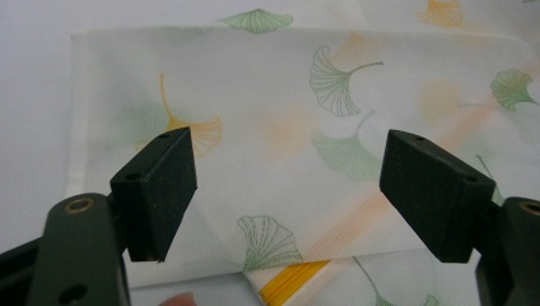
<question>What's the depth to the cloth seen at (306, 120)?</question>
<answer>~0.194 m</answer>
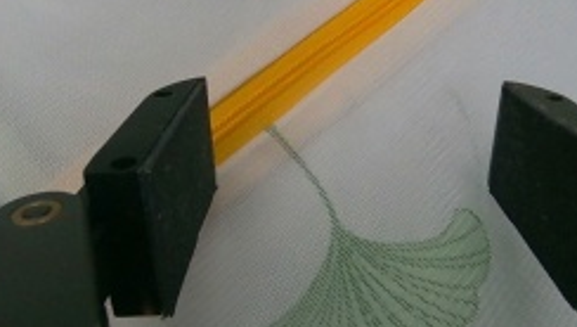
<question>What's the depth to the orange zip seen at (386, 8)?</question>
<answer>~0.129 m</answer>
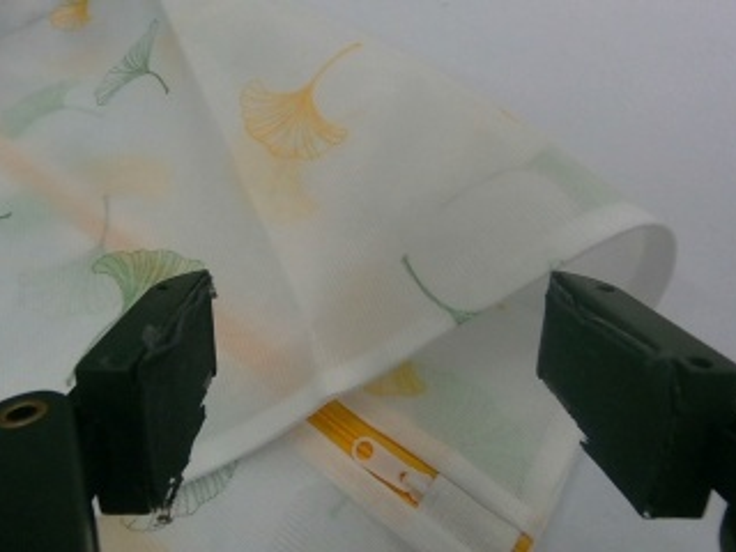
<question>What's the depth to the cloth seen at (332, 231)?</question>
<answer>~0.181 m</answer>
